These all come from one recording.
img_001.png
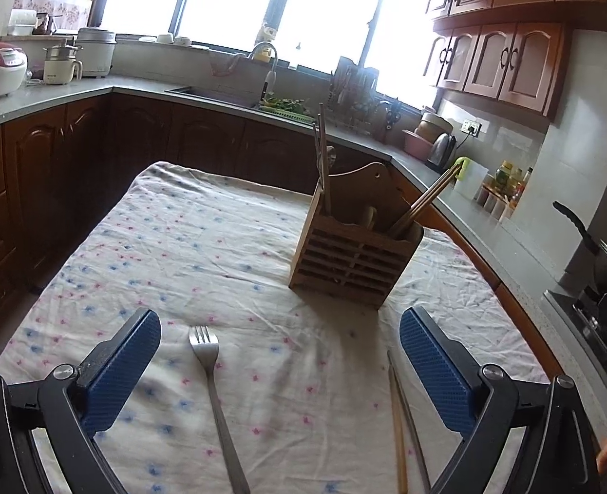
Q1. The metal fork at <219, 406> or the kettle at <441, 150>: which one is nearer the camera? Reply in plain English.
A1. Weighing the metal fork at <219, 406> against the kettle at <441, 150> for camera distance, the nearer is the metal fork.

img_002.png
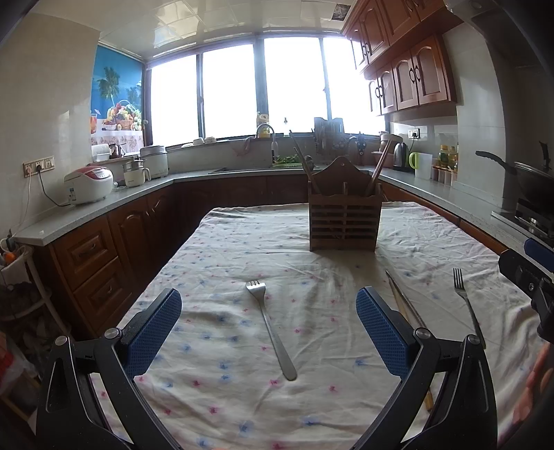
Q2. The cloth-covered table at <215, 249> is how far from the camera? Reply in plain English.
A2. The distance from the camera to the cloth-covered table at <215, 249> is 45.1 cm.

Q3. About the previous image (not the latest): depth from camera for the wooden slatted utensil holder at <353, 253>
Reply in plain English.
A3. Relative to the camera, the wooden slatted utensil holder at <353, 253> sits at a depth of 38.1 cm.

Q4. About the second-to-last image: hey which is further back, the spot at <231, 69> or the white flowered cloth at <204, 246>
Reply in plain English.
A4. Comparing the white flowered cloth at <204, 246> and the spot at <231, 69>, the more distant object is the spot at <231, 69>.

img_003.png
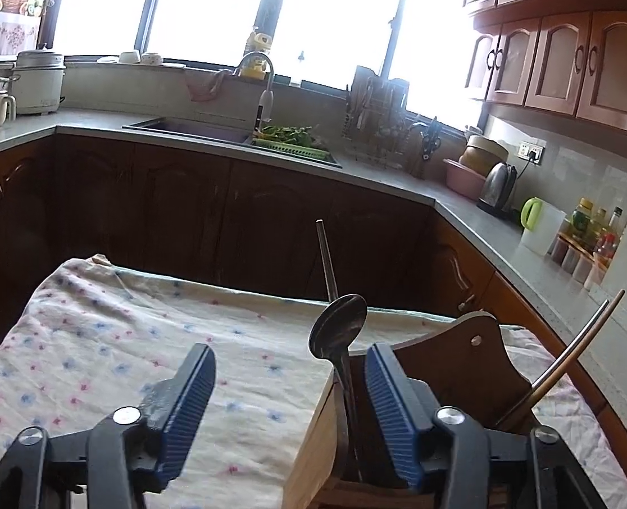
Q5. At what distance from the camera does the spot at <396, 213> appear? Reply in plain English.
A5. Seen from the camera, the spot at <396, 213> lies at a depth of 119.6 cm.

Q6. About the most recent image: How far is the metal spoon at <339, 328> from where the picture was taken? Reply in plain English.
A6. The range from the camera to the metal spoon at <339, 328> is 15.1 cm.

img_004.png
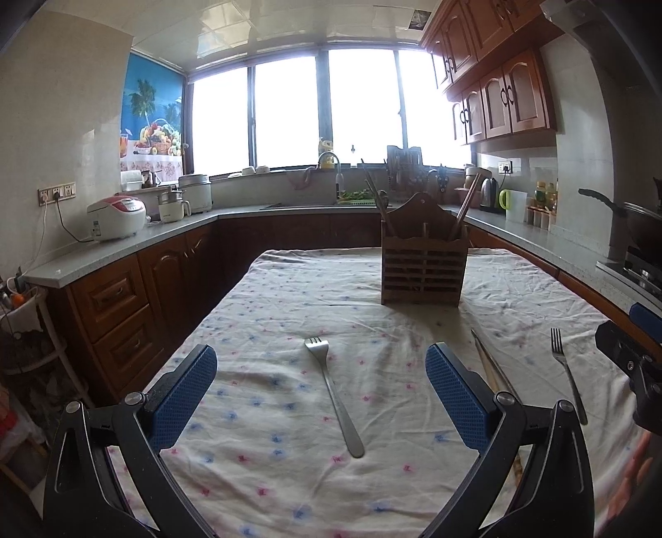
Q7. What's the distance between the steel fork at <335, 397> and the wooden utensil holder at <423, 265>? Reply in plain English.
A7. As the crow flies, the steel fork at <335, 397> to the wooden utensil holder at <423, 265> is 25.3 cm.

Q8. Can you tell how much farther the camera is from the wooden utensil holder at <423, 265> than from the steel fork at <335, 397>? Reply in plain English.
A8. The depth of the wooden utensil holder at <423, 265> minus the depth of the steel fork at <335, 397> comes out to 15.2 cm.

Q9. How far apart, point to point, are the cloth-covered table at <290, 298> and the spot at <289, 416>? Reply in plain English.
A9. A string stretched from the cloth-covered table at <290, 298> to the spot at <289, 416> would measure 25.7 cm.

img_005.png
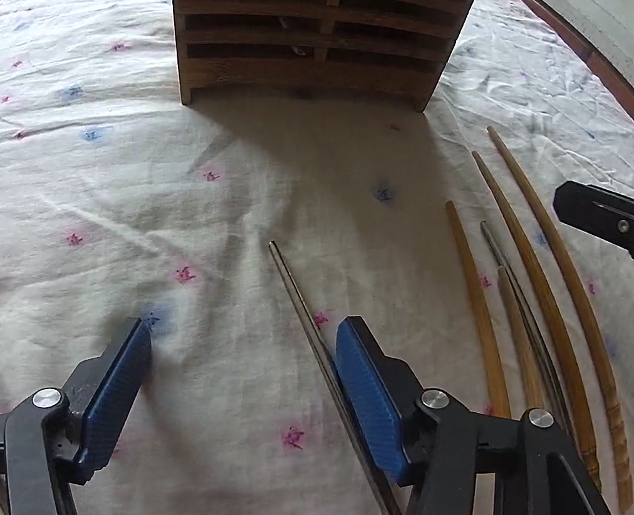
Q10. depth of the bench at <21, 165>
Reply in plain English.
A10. Seen from the camera, the bench at <21, 165> lies at a depth of 13.3 cm.

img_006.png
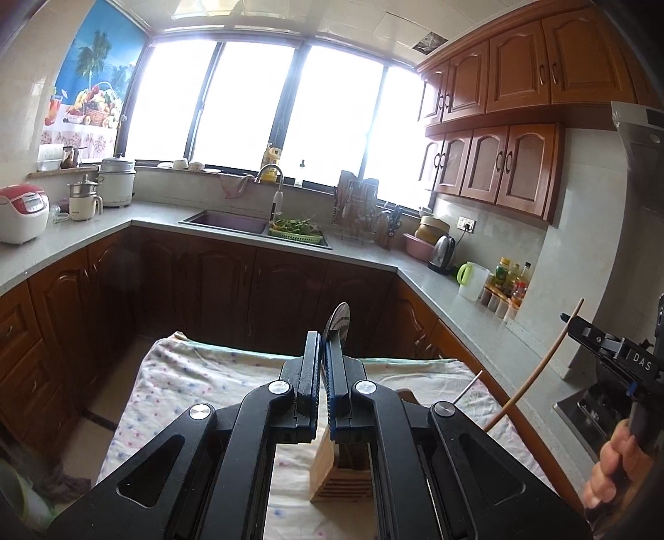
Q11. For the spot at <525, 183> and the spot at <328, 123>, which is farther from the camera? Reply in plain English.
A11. Comparing the spot at <525, 183> with the spot at <328, 123>, the object at greater depth is the spot at <328, 123>.

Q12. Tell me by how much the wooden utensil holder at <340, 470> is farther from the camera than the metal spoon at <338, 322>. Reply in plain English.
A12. How much farther the wooden utensil holder at <340, 470> is than the metal spoon at <338, 322> from the camera: 8.2 cm.

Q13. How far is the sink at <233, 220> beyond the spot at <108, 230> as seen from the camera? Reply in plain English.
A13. In this image, the sink at <233, 220> is behind the spot at <108, 230> by roughly 65.4 cm.

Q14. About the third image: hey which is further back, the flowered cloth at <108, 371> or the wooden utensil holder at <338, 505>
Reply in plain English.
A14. Comparing the wooden utensil holder at <338, 505> and the flowered cloth at <108, 371>, the more distant object is the flowered cloth.

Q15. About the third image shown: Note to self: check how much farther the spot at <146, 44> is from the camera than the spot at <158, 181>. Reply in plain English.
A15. The depth of the spot at <146, 44> exceeds that of the spot at <158, 181> by 39.0 cm.

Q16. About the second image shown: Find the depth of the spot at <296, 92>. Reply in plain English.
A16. From where the picture was taken, the spot at <296, 92> is about 182.6 cm away.

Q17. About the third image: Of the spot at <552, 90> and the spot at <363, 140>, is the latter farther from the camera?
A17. yes

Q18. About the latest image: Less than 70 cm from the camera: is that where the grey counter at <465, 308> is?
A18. no

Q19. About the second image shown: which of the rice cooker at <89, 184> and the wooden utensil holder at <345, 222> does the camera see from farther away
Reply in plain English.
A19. Out of the rice cooker at <89, 184> and the wooden utensil holder at <345, 222>, the one further from the camera is the rice cooker.

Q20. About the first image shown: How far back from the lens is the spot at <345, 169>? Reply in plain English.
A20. The spot at <345, 169> sits 140.4 cm from the camera.

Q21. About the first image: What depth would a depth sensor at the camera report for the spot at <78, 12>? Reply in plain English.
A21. Relative to the camera, the spot at <78, 12> sits at a depth of 110.1 cm.

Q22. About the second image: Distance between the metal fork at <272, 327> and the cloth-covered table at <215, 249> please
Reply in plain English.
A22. The distance separating the metal fork at <272, 327> and the cloth-covered table at <215, 249> is roughly 25.2 cm.

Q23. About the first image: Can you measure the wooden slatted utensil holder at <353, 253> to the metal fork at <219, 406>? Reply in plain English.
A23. A string stretched from the wooden slatted utensil holder at <353, 253> to the metal fork at <219, 406> would measure 24.1 cm.

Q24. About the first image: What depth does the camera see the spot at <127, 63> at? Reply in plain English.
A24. The spot at <127, 63> has a depth from the camera of 144.7 cm.

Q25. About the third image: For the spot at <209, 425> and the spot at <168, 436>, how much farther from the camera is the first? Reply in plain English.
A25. From the camera, the spot at <209, 425> is more distant than the spot at <168, 436> by 19.3 cm.

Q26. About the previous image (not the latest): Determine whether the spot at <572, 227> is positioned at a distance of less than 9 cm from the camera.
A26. no

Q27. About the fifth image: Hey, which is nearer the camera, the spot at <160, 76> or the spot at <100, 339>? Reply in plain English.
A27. Measured from the camera, the closer of the spot at <160, 76> and the spot at <100, 339> is the spot at <100, 339>.

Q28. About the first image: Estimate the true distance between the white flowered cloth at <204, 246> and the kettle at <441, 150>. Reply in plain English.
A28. The white flowered cloth at <204, 246> and the kettle at <441, 150> sit about 144.6 cm from each other.

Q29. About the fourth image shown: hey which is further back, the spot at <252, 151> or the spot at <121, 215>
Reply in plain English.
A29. Depth comparison of the spot at <252, 151> and the spot at <121, 215>: the farther is the spot at <252, 151>.

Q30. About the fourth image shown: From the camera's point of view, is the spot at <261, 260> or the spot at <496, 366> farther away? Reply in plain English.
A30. Between the spot at <261, 260> and the spot at <496, 366>, the one that lies farther from the camera is the spot at <261, 260>.

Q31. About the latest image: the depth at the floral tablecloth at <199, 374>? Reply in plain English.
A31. Along the camera's viewing axis, the floral tablecloth at <199, 374> is 41.4 cm out.

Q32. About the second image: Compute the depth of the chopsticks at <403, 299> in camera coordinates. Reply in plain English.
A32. The photo places the chopsticks at <403, 299> at a depth of 25.4 cm.

